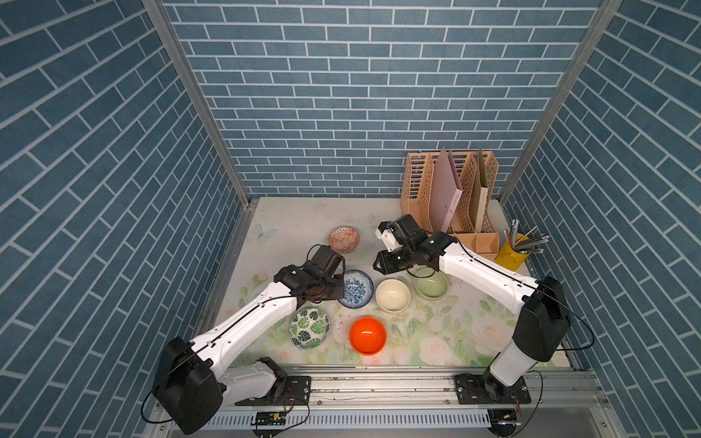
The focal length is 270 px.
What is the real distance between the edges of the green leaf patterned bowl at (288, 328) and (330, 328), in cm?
12.7
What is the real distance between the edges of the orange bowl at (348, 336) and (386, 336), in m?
0.116
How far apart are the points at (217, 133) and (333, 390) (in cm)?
94.9
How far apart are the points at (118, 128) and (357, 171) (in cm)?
75.5
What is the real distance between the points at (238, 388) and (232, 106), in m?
0.856
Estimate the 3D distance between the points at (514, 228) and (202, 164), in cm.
112.6
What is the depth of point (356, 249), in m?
1.038
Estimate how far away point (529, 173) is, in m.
1.085
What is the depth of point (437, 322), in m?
0.886
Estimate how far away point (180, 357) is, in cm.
43.6
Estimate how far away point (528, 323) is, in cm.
44.9
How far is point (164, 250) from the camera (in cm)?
75.8
